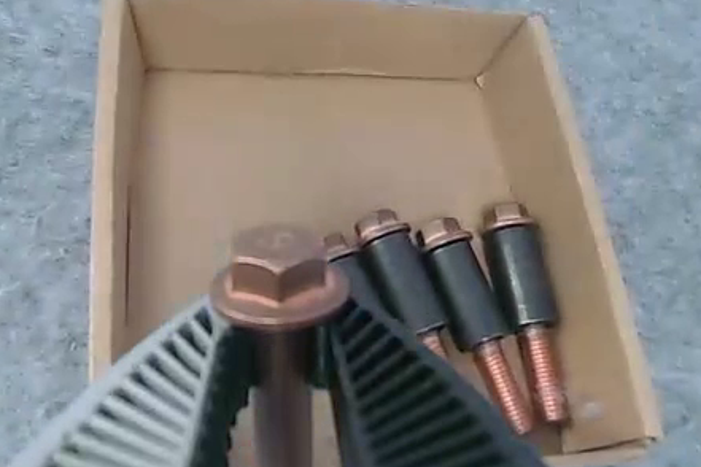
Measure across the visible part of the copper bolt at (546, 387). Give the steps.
Physical span: about 2.9 cm
Opposite edges: (532, 326), (554, 421)
Span in the image = sqrt((554 - 532)^2 + (421 - 326)^2) = 98 px
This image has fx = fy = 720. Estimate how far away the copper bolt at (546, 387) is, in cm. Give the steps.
Depth = focal length * physical span / span in the image = 720 * 2.9 / 98 = 21.3 cm
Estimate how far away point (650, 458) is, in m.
0.227
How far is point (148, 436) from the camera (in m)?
0.091
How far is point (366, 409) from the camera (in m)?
0.093
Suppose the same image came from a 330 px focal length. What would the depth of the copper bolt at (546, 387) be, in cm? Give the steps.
Depth = focal length * physical span / span in the image = 330 * 2.9 / 98 = 9.8 cm
